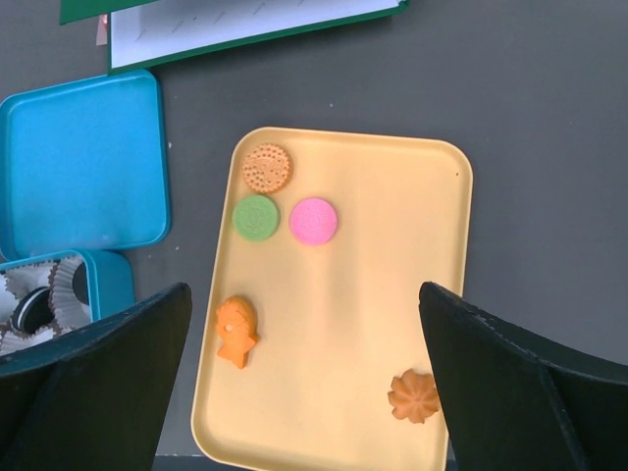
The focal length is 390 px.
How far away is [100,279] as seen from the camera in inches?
13.12

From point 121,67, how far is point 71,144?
106mm

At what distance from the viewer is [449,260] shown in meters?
0.338

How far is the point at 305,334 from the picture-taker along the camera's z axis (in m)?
0.348

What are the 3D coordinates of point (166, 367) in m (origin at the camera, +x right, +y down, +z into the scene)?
(-0.047, 0.041, 0.122)

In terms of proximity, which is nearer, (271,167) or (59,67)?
(271,167)

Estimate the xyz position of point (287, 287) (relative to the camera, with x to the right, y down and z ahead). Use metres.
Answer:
(-0.024, 0.045, 0.355)

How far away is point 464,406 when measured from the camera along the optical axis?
4.19 inches

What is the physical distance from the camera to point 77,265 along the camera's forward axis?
37.4 centimetres

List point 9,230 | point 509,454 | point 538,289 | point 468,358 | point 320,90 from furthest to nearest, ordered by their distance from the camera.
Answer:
point 9,230 → point 320,90 → point 538,289 → point 468,358 → point 509,454

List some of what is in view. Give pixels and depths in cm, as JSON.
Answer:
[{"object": "yellow tray", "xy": [432, 255], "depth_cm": 34.1}, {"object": "orange flower", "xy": [413, 395], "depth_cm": 32.1}]

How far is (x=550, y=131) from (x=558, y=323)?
0.169 meters

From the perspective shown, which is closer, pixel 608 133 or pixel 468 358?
pixel 468 358

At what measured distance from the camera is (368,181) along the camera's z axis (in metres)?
0.357

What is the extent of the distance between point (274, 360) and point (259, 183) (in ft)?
0.535

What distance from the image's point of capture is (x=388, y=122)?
36.3cm

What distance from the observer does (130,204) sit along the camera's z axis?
0.387 meters

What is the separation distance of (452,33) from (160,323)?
0.378 m
